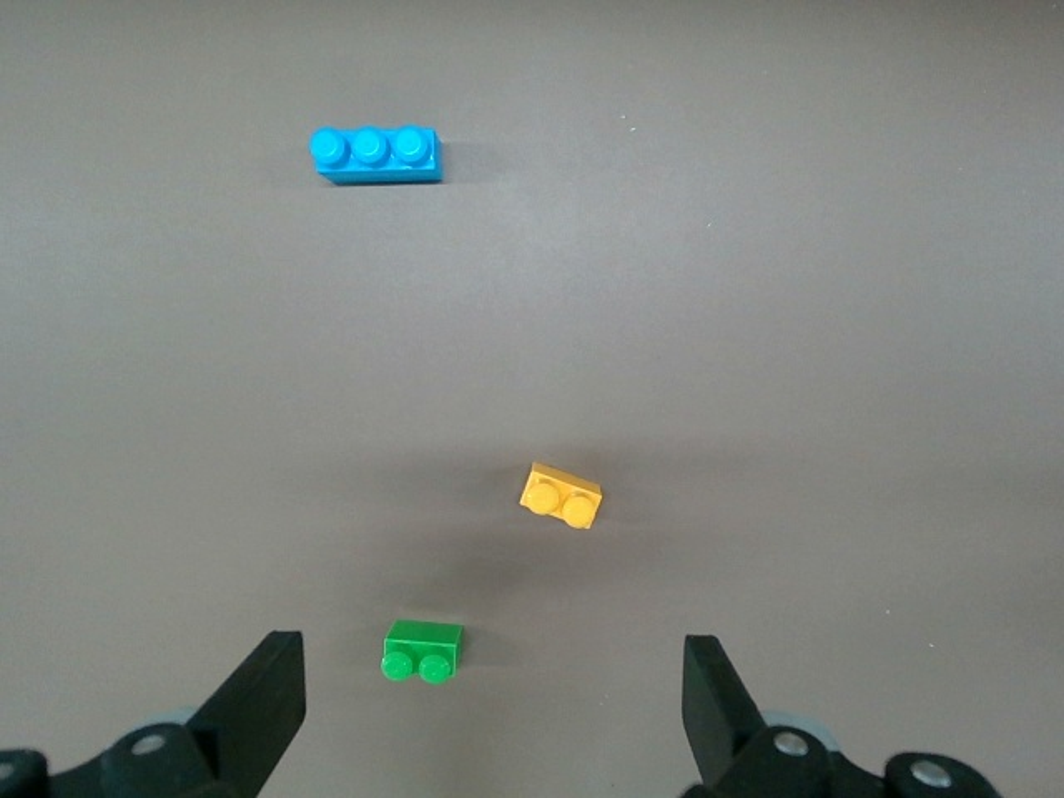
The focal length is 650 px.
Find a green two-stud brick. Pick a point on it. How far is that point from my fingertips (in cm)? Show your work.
Where the fingertips would meet: pixel (496, 649), depth: about 16.4 cm
Green two-stud brick: pixel (423, 647), depth: about 54.7 cm
Ahead = object depth - fingertip depth = 54.7 - 16.4 = 38.3 cm
Right of the fingertips: about -8.7 cm
Down from the fingertips: about 14.3 cm
Straight-line distance = sqrt(ahead^2 + right^2 + down^2) = sqrt(38.3^2 + (-8.7)^2 + 14.3^2) = 41.8 cm
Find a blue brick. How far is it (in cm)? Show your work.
Location: (368, 153)
Edges: (313, 156), (441, 153)
Apparent span = sqrt((441 - 313)^2 + (156 - 153)^2) = 128 px
Actual span: about 9.6 cm
Distance = focal length * actual span / apparent span = 650 * 9.6 / 128 = 48.8 cm
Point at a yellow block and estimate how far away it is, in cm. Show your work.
Location: (559, 494)
Edges: (525, 483), (596, 509)
Apparent span = sqrt((596 - 525)^2 + (509 - 483)^2) = 76 px
Actual span: about 6.0 cm
Distance = focal length * actual span / apparent span = 650 * 6.0 / 76 = 51.3 cm
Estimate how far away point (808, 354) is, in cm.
55.3
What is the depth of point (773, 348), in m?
0.552
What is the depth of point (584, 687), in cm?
59.2
